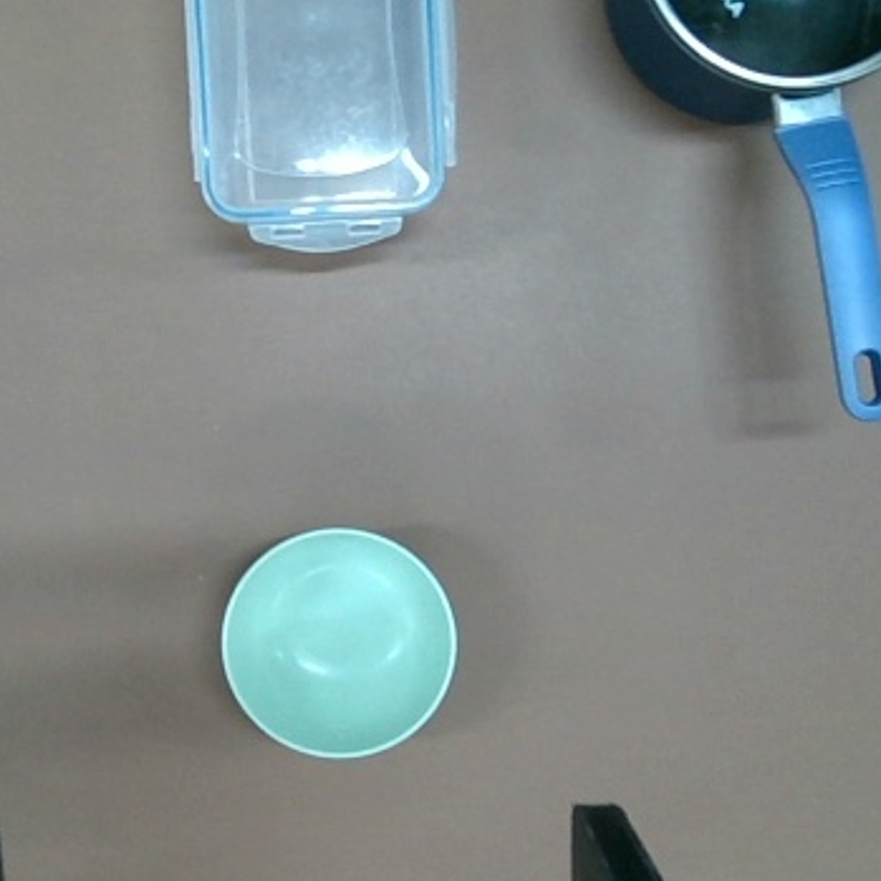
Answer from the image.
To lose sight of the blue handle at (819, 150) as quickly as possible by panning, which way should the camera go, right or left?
left

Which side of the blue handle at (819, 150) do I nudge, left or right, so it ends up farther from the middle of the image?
left

